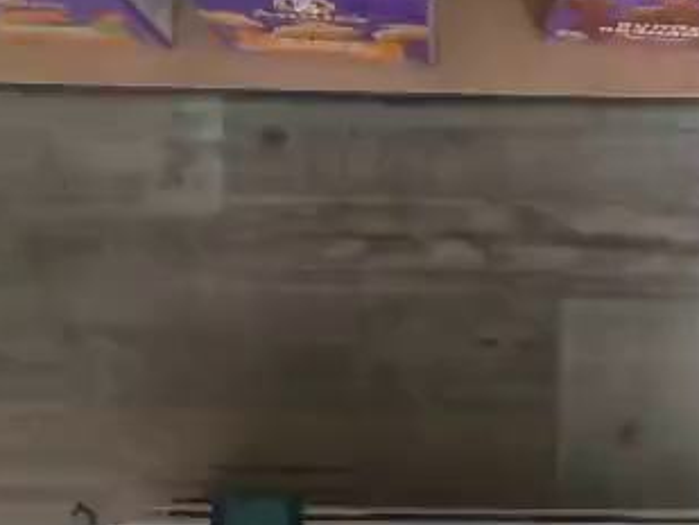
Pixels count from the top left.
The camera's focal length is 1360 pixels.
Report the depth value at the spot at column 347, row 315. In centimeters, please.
100.3 centimeters

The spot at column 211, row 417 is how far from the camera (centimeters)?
100.9 centimeters

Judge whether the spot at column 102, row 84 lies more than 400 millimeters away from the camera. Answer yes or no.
yes

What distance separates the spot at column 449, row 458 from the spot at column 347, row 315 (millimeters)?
129 millimeters

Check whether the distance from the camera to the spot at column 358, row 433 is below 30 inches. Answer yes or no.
no

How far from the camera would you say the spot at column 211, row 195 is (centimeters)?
101.4 centimeters

